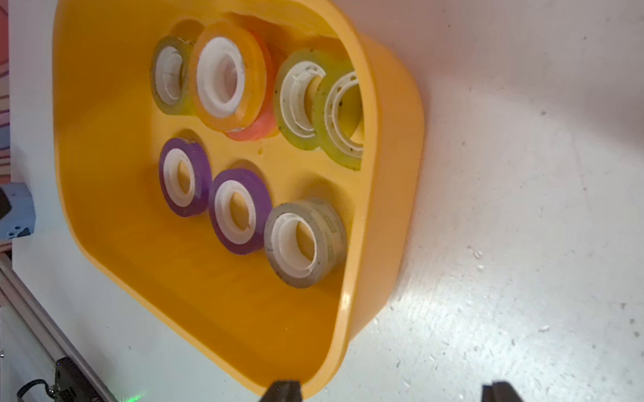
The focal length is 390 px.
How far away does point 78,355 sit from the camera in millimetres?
510

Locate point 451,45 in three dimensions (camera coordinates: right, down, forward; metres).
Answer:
(0.060, -0.068, 0.172)

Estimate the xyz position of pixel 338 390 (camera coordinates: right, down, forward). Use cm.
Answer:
(1.3, 10.9, 25.2)

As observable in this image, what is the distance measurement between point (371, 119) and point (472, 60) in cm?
7.1

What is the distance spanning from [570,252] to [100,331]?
46.2 cm

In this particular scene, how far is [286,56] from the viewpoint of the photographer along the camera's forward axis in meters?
0.231

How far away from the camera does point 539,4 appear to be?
144 millimetres

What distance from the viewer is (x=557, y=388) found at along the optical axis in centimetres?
16.2

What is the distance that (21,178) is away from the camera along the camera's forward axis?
545 mm

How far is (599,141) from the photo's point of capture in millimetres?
136

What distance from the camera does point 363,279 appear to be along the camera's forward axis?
15.7 cm

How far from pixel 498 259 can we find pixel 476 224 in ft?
0.059

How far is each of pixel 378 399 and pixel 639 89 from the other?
20.0 cm

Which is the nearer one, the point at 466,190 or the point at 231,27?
the point at 466,190

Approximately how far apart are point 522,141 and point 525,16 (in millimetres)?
49

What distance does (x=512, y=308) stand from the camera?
0.558 ft

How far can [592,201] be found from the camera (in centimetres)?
14.1

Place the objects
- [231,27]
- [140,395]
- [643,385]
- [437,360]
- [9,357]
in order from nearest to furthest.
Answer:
[643,385] → [437,360] → [231,27] → [140,395] → [9,357]

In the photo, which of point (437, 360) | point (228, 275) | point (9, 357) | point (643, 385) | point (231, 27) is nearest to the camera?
point (643, 385)

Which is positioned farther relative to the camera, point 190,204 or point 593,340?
point 190,204

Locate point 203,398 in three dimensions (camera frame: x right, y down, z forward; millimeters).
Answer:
(-91, 149, 354)

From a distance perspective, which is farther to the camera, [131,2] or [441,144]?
[131,2]

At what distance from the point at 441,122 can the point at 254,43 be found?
0.108 metres
